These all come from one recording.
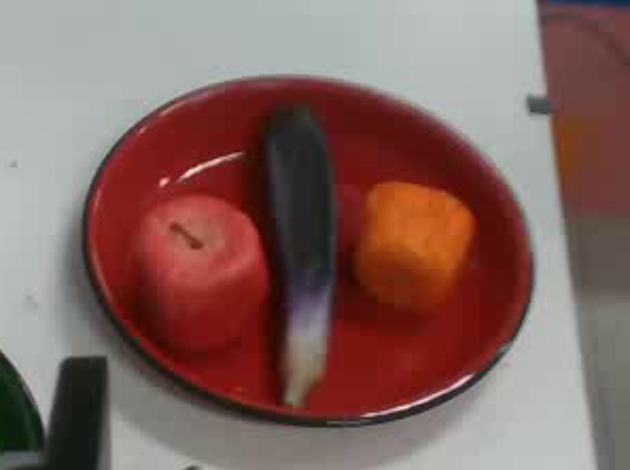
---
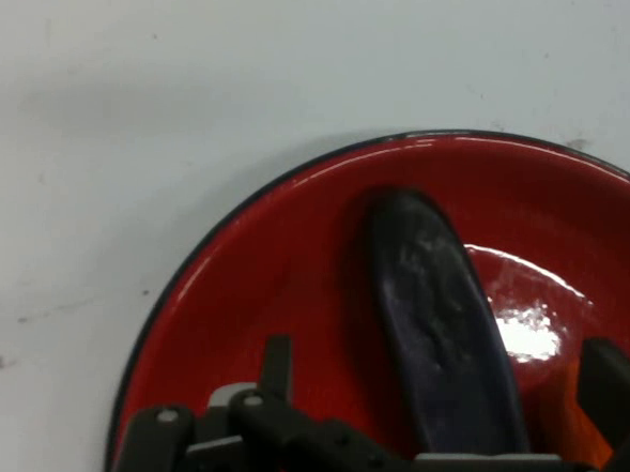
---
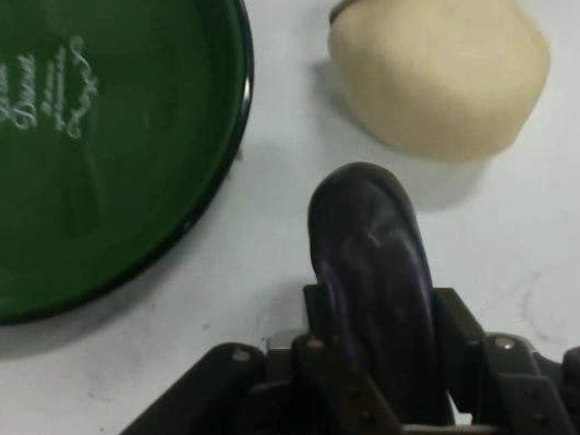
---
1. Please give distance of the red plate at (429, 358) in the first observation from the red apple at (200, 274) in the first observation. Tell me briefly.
13.7 centimetres or so.
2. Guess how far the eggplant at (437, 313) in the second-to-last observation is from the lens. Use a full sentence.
The camera is 23.3 centimetres from the eggplant at (437, 313) in the second-to-last observation.
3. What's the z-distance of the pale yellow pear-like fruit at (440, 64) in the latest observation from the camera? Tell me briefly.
That's 24.8 centimetres.
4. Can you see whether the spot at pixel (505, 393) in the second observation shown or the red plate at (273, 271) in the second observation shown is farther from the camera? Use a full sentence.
The red plate at (273, 271) in the second observation shown is the farther one.
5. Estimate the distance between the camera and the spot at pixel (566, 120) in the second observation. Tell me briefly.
About 30.0 centimetres from the camera.
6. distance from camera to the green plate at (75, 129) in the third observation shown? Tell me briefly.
It's roughly 30.2 centimetres from the lens.
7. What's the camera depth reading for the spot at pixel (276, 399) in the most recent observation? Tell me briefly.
It's roughly 13.4 centimetres from the lens.
